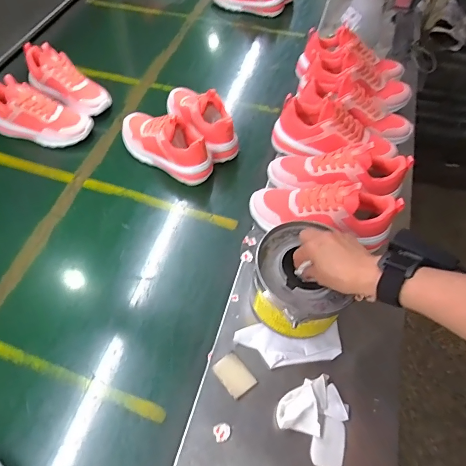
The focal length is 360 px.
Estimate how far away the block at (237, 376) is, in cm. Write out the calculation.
Endpoints: (220, 358), (247, 391)
Physical size ≈ 6.1 cm
Size in pixels = √((247 - 220)² + (391 - 358)²) = 43 px
Depth = focal length · physical size / size in pixels = 360 · 6.1 / 43 = 51.1 cm
